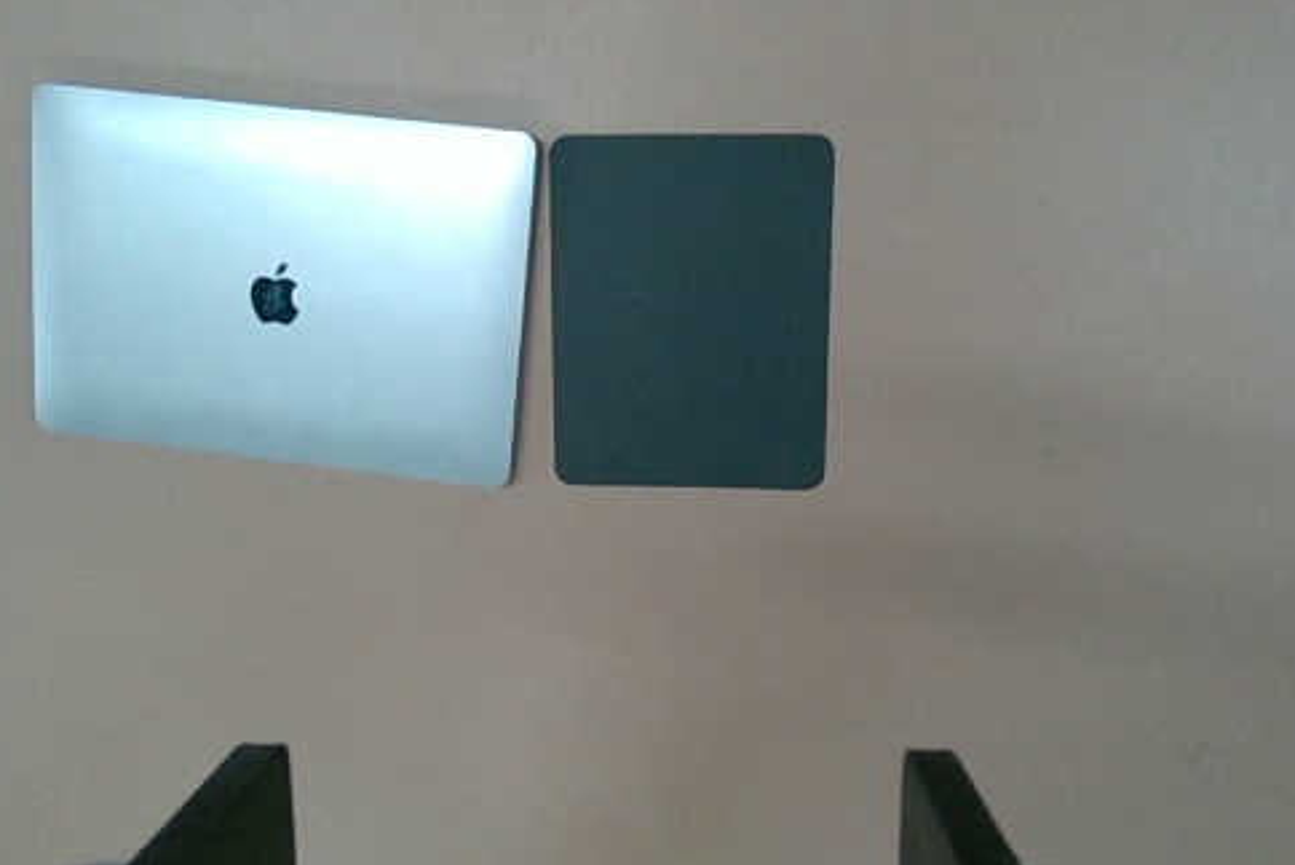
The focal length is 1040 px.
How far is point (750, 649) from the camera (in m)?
0.649
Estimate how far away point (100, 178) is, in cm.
61.3
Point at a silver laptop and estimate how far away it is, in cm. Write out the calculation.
Position in the image: (287, 285)
Edge pixels: (32, 260), (522, 310)
Size in the image = sqrt((522 - 32)^2 + (310 - 260)^2) = 493 px
Real size ≈ 30.4 cm
Distance from the camera = focal length * real size / size in the image = 1040 * 30.4 / 493 = 64.1 cm
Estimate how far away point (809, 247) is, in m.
0.601
